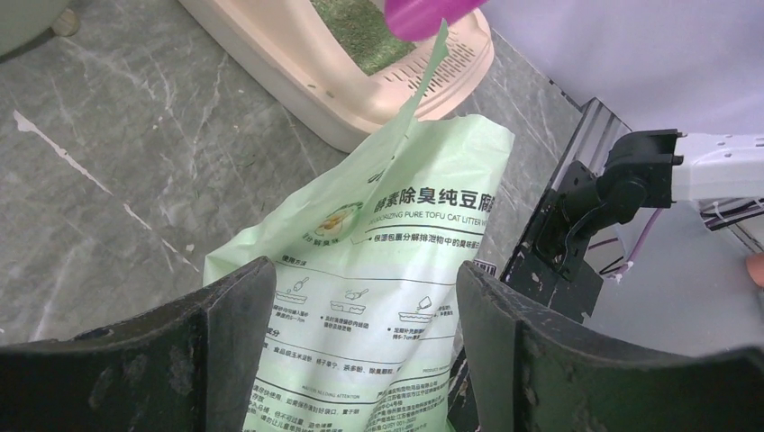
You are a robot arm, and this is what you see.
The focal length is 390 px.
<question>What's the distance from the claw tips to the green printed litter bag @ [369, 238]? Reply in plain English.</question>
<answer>The Euclidean distance from the gripper fingertips to the green printed litter bag is 0.107 metres.</answer>
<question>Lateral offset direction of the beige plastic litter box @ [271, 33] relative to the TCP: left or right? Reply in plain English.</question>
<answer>To line up with the beige plastic litter box, the gripper must shift left.</answer>
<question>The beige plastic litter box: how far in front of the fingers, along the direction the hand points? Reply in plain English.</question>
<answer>The axial distance from the jaws to the beige plastic litter box is 0.253 metres.</answer>
